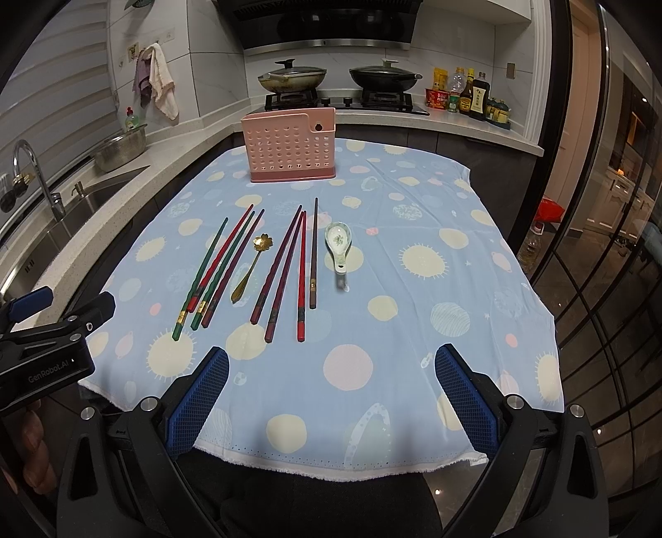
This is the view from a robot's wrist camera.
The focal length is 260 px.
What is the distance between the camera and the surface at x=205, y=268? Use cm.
That's 33.0cm.

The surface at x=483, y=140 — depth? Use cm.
77.7cm from the camera.

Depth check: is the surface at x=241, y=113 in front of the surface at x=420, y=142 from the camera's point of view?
No

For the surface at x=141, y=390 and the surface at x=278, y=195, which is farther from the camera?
The surface at x=278, y=195, it's more distant.

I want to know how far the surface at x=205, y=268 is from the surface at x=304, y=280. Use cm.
It's about 14.7cm.

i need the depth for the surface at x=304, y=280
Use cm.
I'd say 30.7cm.

